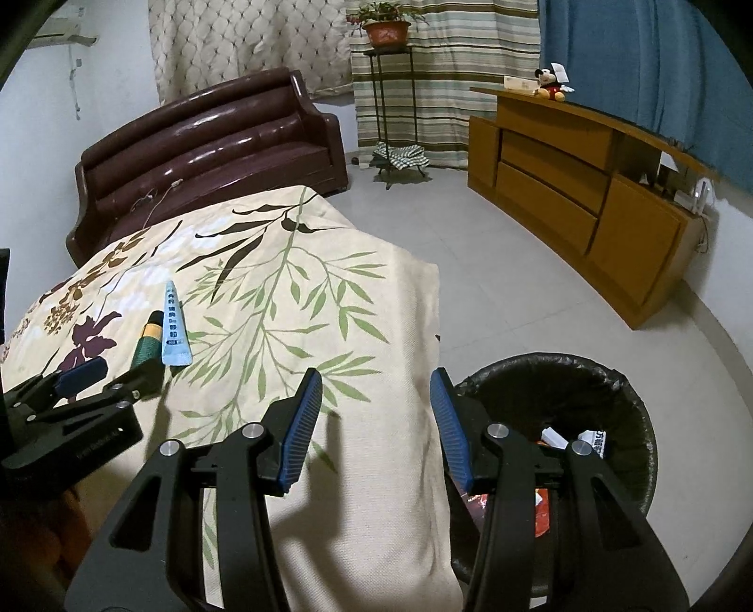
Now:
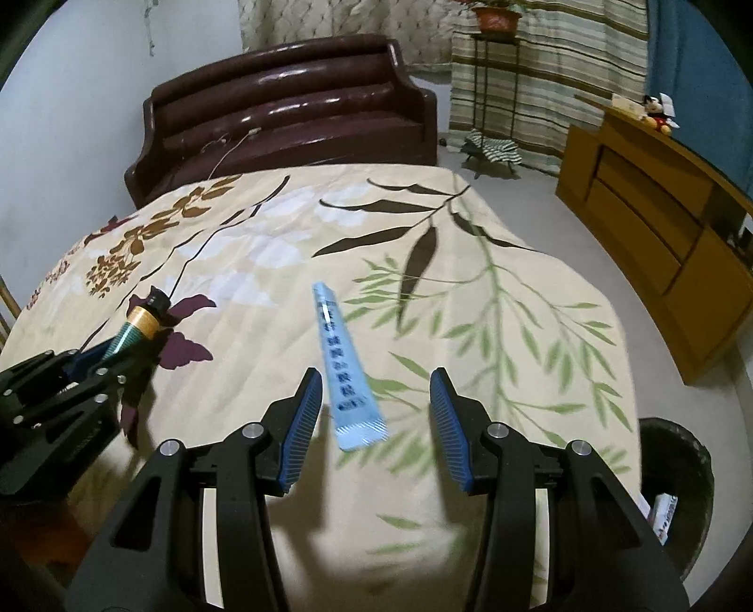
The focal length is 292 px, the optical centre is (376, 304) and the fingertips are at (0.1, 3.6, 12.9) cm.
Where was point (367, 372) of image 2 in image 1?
[188, 329]
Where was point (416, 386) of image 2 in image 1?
[213, 332]
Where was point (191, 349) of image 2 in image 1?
[105, 343]
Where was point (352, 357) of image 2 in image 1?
[180, 323]
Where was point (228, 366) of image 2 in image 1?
[123, 347]
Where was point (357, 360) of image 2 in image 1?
[184, 324]
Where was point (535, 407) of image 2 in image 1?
[285, 331]
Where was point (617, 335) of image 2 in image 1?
[390, 270]
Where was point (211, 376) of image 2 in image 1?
[114, 356]
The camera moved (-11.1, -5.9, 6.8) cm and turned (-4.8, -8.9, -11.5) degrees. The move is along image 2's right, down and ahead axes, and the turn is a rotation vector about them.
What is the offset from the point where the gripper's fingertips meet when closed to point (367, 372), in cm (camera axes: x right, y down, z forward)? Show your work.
Match in image 1: (188, 329)
Lens distortion: too large to triangulate
Depth by eye ≈ 14.7 cm
Right of the camera = (x − centre x) × depth / focal length = (367 − 376) × 14.7 / 292 = -0.5 cm
Down from the camera = (y − centre y) × depth / focal length = (372 − 304) × 14.7 / 292 = 3.4 cm
From the fingertips = (right, down, depth) − fingertips = (-0.5, 3.4, 14.7) − (0.1, 3.6, 12.9) = (-0.6, -0.2, 1.8) cm
Would the fingertips close on that exact spot? no
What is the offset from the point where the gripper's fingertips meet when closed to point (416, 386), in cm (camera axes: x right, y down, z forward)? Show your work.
Match in image 1: (213, 332)
Lens distortion: too large to triangulate
Depth by eye ≈ 14.1 cm
Right of the camera ≈ 2.0 cm
Down from the camera ≈ 4.1 cm
From the fingertips = (right, down, depth) − fingertips = (2.0, 4.1, 14.1) − (0.1, 3.6, 12.9) = (1.9, 0.5, 1.2) cm
Would the fingertips close on that exact spot? maybe
